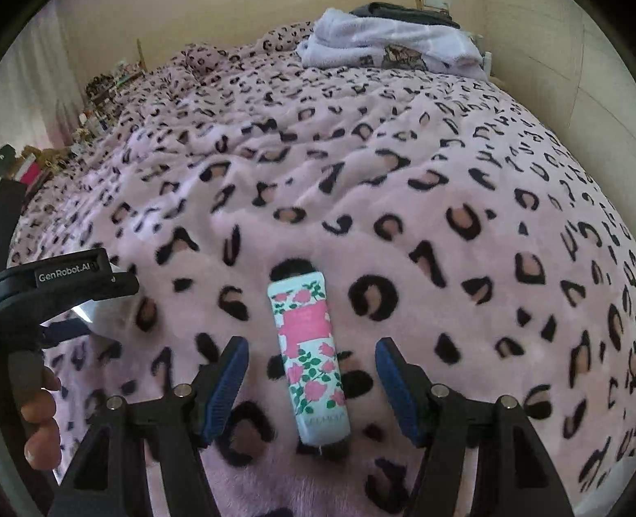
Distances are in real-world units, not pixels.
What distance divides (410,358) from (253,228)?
0.457 feet

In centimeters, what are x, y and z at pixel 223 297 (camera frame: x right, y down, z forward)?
(-6.2, 2.5, 15.6)

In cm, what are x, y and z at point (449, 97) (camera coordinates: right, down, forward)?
(23.9, -29.5, 34.1)

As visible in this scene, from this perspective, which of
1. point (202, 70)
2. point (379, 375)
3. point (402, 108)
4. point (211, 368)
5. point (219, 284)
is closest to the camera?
point (211, 368)

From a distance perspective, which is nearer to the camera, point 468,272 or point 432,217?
point 468,272

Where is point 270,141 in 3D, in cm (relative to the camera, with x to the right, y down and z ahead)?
(-5.3, -13.5, 26.4)

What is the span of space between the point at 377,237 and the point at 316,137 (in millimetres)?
162

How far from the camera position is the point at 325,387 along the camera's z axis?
4.36 inches

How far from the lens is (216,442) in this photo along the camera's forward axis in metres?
0.104

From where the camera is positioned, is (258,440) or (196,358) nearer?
(258,440)

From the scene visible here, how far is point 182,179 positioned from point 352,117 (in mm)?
220

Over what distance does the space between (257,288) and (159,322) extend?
3.22 inches

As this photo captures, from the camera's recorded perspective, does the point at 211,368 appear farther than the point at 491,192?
No

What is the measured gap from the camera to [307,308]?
0.145 meters

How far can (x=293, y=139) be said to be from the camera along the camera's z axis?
0.263 m

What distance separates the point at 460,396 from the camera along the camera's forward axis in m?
0.067

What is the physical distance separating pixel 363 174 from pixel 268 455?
0.217 m

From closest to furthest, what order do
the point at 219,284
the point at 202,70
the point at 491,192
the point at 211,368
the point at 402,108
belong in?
the point at 211,368
the point at 219,284
the point at 491,192
the point at 402,108
the point at 202,70

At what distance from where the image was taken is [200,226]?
199 millimetres

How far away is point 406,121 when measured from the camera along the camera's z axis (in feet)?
0.884

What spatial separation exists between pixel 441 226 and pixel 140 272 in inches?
9.75

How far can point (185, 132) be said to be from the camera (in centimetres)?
32.4

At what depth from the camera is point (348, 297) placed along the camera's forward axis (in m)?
0.146
